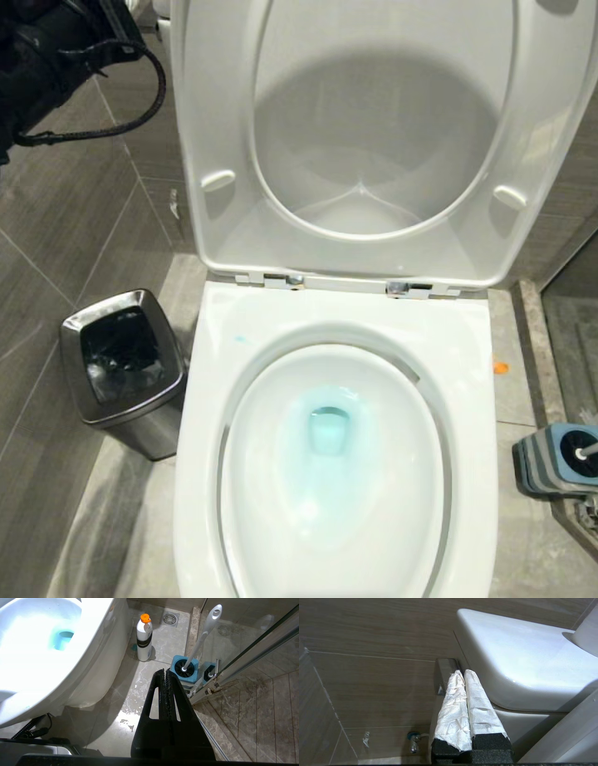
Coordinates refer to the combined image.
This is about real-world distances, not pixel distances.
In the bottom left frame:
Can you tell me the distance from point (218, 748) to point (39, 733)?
646mm

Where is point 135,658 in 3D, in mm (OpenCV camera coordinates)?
(-64, -114, 730)

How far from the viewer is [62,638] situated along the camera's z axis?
53.5 centimetres

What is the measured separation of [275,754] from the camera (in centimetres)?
62.0

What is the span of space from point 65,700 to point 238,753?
0.633 meters

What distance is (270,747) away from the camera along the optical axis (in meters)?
0.623

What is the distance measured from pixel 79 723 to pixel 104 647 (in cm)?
33.4

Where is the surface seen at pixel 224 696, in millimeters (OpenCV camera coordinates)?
(333, 63, 661)

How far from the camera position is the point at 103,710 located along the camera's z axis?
64.2 centimetres

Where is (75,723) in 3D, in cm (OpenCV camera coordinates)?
(-30.1, 17.1, 62.2)

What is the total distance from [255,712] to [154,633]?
0.600 m

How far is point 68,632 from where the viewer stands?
0.524m

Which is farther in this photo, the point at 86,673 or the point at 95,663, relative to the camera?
the point at 95,663

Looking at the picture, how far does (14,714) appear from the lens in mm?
263

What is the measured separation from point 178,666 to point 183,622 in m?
0.389

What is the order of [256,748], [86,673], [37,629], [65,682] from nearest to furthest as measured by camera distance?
[65,682] → [86,673] → [37,629] → [256,748]

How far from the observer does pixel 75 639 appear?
1.057 ft

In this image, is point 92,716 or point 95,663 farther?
point 92,716

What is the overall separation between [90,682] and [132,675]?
0.790 ft

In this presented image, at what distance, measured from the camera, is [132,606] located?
83.9cm

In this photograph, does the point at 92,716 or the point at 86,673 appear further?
the point at 92,716

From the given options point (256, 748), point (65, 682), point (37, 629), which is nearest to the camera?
point (65, 682)

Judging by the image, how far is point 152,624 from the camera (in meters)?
0.807
